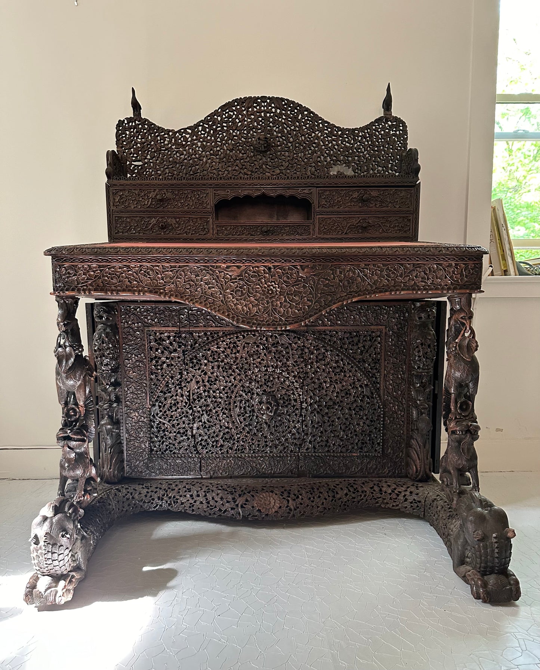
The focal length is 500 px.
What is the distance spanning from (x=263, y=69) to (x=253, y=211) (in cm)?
68

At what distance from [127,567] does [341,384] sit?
107 centimetres

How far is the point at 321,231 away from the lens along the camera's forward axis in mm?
2127

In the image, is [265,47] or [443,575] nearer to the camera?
[443,575]

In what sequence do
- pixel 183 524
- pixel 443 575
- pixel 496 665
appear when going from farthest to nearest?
pixel 183 524 → pixel 443 575 → pixel 496 665

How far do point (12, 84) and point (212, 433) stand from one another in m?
1.85

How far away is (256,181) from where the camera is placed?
2.10 m

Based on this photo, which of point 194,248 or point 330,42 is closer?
point 194,248

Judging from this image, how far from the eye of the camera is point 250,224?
83.8 inches

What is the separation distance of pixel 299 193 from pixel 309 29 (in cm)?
82

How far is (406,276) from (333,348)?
65 cm

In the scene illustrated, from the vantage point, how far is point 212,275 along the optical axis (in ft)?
4.98

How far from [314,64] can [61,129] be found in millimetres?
1214

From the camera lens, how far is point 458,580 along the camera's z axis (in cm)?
162

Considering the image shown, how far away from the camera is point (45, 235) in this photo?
2389 mm

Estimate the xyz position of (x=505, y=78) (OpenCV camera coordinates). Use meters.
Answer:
(1.22, -1.33, 2.60)

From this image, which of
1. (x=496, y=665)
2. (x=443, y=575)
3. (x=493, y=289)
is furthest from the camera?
(x=493, y=289)

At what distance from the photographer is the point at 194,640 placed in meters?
1.34

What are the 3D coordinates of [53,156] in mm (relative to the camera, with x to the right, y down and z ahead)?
(-1019, -838, 2352)

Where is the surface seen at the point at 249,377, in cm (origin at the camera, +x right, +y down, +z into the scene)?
(-9, 18, 213)

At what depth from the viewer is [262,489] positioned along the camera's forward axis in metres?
2.01

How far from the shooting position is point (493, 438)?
2568 millimetres

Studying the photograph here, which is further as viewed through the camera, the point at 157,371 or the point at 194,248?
the point at 157,371
